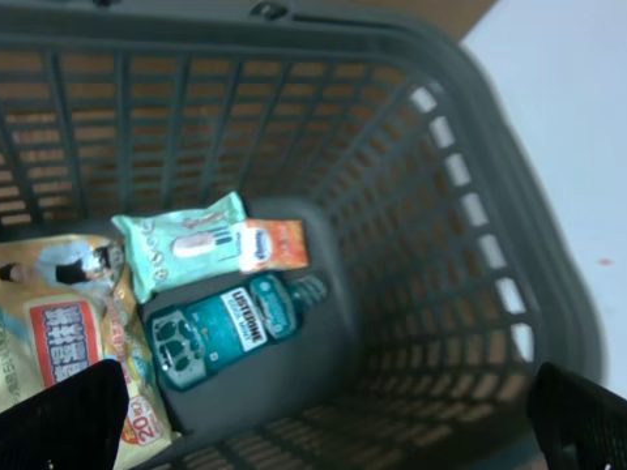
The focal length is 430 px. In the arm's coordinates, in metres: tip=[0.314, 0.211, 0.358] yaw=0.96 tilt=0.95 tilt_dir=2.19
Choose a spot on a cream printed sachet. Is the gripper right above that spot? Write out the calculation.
Cream printed sachet: at (48, 332)
Spot straight below the gripper: (167, 411)
Gap right in the image ≈ -0.098 m
Gap up in the image ≈ 0.055 m
Image right, in the arm's axes = (cos(yaw), sin(yaw)) = (cos(0.96), sin(0.96)) = (0.574, 0.819)
Image up, in the arm's axes = (-sin(yaw), cos(yaw)) = (-0.819, 0.574)
Move = gap right × image right + gap up × image up = -0.098 × (0.574, 0.819) + 0.055 × (-0.819, 0.574) = (-0.101, -0.049) m
New position = tip + move = (0.314, 0.211) + (-0.101, -0.049) = (0.213, 0.162) m
Distance to move = √((-0.101)² + (-0.049)²) = 0.112 m
Lined up (within 0.02 m)? 0.112 ≥ 0.02, so no
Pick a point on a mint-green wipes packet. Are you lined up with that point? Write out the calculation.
Mint-green wipes packet: at (187, 244)
Spot straight below the gripper: (167, 411)
Gap right in the image ≈ -0.005 m, after correcting for the viewing angle (in raw pixels, the point is right of the landing spot)
Gap up in the image ≈ 0.150 m
Image right, in the arm's axes = (cos(yaw), sin(yaw)) = (cos(0.96), sin(0.96)) = (0.574, 0.819)
Image up, in the arm's axes = (-sin(yaw), cos(yaw)) = (-0.819, 0.574)
Move = gap right × image right + gap up × image up = -0.005 × (0.574, 0.819) + 0.150 × (-0.819, 0.574) = (-0.126, 0.082) m
New position = tip + move = (0.314, 0.211) + (-0.126, 0.082) = (0.188, 0.293) m
Distance to move = √((-0.126)² + 0.082²) = 0.150 m
Lined up (within 0.02 m)? 0.150 ≥ 0.02, so no
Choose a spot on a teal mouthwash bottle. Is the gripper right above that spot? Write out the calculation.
Teal mouthwash bottle: at (231, 325)
Spot straight below the gripper: (167, 411)
Gap right in the image ≈ 0.044 m
Gap up in the image ≈ 0.075 m
Image right, in the arm's axes = (cos(yaw), sin(yaw)) = (cos(0.96), sin(0.96)) = (0.574, 0.819)
Image up, in the arm's axes = (-sin(yaw), cos(yaw)) = (-0.819, 0.574)
Move = gap right × image right + gap up × image up = 0.044 × (0.574, 0.819) + 0.075 × (-0.819, 0.574) = (-0.036, 0.079) m
New position = tip + move = (0.314, 0.211) + (-0.036, 0.079) = (0.278, 0.290) m
Distance to move = √((-0.036)² + 0.079²) = 0.087 m
Lined up (within 0.02 m)? 0.087 ≥ 0.02, so no
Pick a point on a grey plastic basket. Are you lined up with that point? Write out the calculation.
Grey plastic basket: at (519, 261)
Spot straight below the gripper: (167, 411)
Gap right in the image ≈ 0.203 m
Gap up in the image ≈ 0.099 m
Image right, in the arm's axes = (cos(yaw), sin(yaw)) = (cos(0.96), sin(0.96)) = (0.574, 0.819)
Image up, in the arm's axes = (-sin(yaw), cos(yaw)) = (-0.819, 0.574)
Move = gap right × image right + gap up × image up = 0.203 × (0.574, 0.819) + 0.099 × (-0.819, 0.574) = (0.035, 0.223) m
New position = tip + move = (0.314, 0.211) + (0.035, 0.223) = (0.349, 0.434) m
Distance to move = √(0.035² + 0.223²) = 0.226 m
Lined up (within 0.02 m)? 0.226 ≥ 0.02, so no
